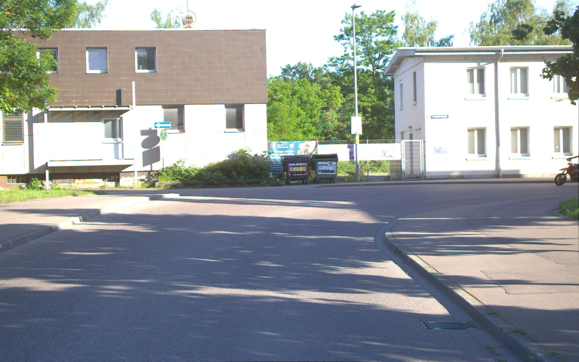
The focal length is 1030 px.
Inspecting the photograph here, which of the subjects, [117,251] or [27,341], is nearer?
[27,341]

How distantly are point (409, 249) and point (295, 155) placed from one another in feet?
112

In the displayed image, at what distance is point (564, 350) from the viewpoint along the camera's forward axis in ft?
25.3

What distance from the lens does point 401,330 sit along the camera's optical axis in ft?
30.3

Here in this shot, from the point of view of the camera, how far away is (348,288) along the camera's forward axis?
11.9 meters

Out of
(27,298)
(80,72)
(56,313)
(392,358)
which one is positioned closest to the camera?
(392,358)

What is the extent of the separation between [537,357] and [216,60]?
43506 mm

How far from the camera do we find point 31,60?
30661 millimetres

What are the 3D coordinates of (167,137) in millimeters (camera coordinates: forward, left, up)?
(50058, 5822, 1935)

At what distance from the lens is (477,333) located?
9.13 metres

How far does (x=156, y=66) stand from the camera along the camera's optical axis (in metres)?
50.2

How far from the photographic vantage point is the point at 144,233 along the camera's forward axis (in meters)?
20.0

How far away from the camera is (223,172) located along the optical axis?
162 feet

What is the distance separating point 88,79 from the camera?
49.4 meters

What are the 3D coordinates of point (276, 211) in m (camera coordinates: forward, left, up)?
(26.78, 0.28, -0.89)

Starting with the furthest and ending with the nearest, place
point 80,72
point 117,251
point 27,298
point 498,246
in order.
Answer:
point 80,72 > point 117,251 > point 498,246 > point 27,298

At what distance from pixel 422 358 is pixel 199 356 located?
173 cm

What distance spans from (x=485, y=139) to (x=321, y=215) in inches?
1124

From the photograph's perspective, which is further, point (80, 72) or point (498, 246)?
point (80, 72)

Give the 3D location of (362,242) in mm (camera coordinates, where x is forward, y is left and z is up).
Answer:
(18121, -1318, -1128)

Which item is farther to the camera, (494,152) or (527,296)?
(494,152)

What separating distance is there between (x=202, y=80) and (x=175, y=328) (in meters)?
41.7

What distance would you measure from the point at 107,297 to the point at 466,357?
15.3ft
